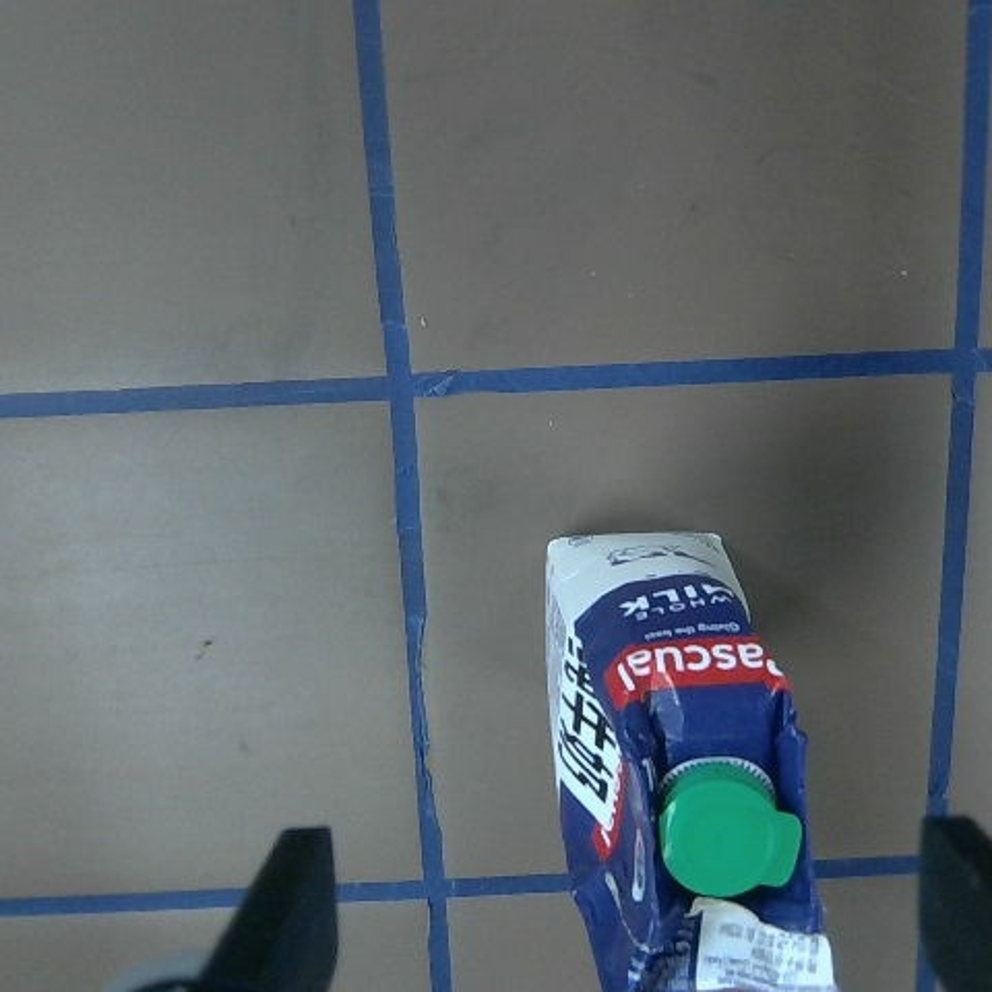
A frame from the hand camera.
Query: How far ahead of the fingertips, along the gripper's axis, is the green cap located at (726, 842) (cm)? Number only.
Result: 7.3
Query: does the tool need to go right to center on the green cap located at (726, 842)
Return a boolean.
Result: true
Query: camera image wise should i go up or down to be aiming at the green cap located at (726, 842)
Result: down
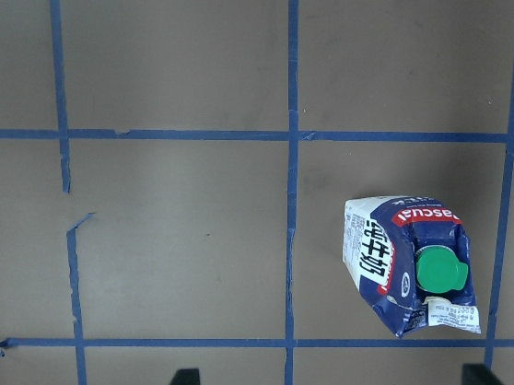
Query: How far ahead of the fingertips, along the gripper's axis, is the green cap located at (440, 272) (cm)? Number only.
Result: 13.2
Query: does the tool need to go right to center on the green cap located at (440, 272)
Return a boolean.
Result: true
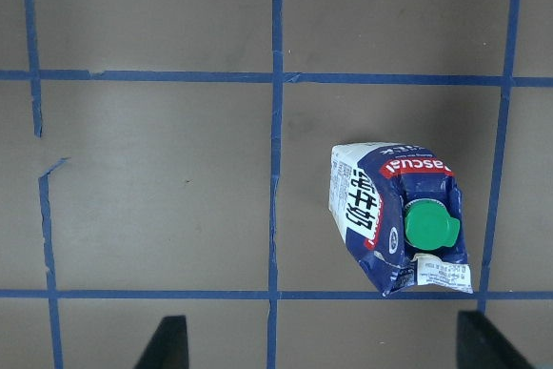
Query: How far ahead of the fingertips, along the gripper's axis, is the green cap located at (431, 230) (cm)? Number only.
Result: 12.4
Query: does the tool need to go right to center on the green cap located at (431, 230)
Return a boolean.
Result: true
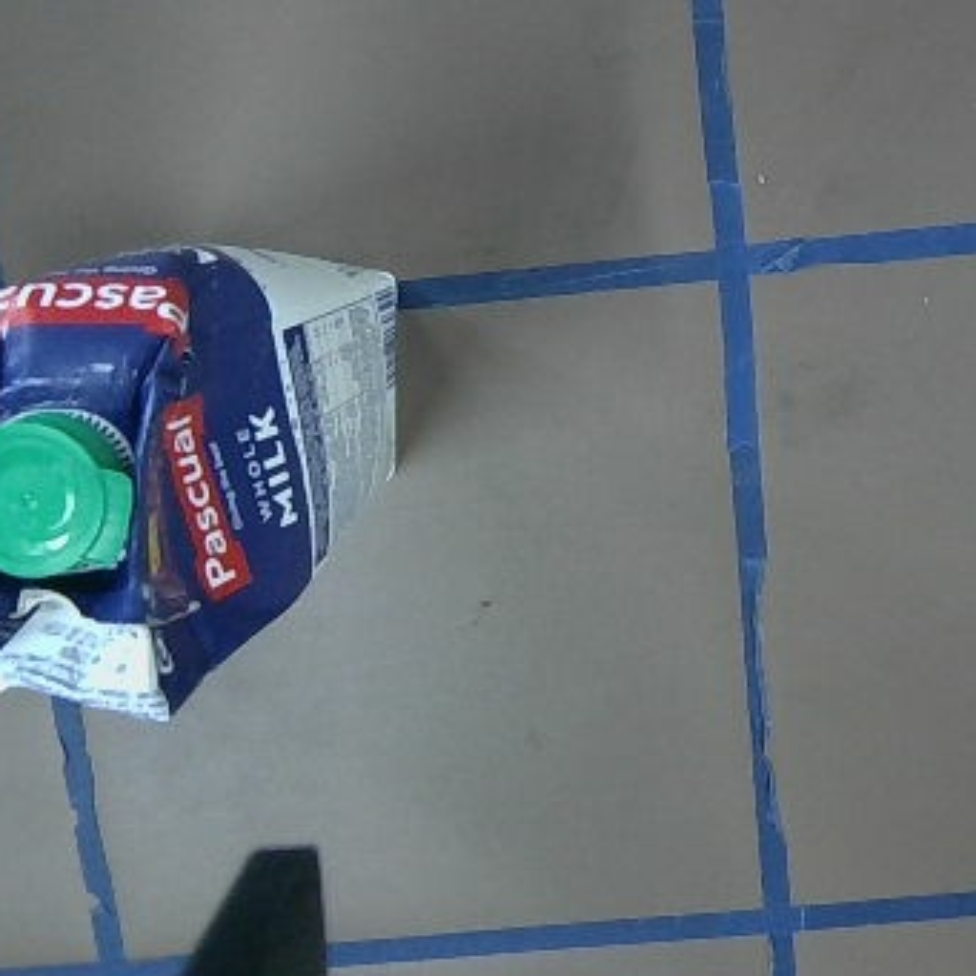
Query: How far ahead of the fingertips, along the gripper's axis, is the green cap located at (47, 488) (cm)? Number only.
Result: 9.4
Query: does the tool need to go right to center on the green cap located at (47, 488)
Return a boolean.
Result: false
